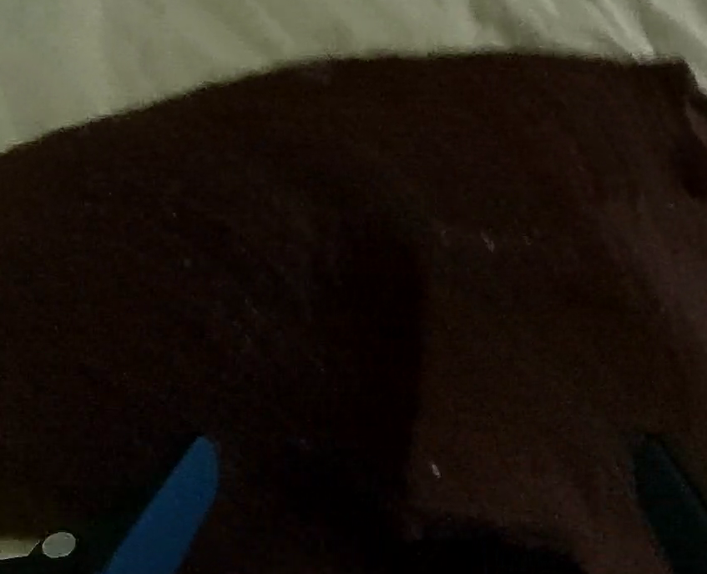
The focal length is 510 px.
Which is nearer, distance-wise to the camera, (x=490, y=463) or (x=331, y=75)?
(x=490, y=463)

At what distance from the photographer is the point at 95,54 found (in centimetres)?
20.5

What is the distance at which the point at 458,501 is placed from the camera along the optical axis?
149mm

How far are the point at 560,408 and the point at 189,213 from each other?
0.461 feet

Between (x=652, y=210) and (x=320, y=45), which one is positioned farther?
(x=320, y=45)

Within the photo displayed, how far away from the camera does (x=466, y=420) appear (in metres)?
0.155

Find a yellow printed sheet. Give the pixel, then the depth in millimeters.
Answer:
(336,2), 209 millimeters

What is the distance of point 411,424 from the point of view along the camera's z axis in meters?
0.155

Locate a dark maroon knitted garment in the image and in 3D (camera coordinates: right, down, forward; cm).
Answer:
(386, 294), at (1.1, 0.2, 16.5)

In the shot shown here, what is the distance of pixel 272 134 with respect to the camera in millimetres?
175

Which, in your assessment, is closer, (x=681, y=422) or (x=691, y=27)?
(x=681, y=422)

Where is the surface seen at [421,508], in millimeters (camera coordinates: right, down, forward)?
(20, 69, 149)

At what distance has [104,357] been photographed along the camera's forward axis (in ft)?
0.523

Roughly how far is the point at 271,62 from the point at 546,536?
20.8 centimetres

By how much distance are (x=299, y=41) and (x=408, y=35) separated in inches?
1.86

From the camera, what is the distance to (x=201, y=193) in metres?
0.171

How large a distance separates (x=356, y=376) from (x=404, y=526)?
0.050 meters

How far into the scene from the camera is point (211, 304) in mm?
163

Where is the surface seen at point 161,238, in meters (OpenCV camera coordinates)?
(-0.066, -0.017, 0.168)
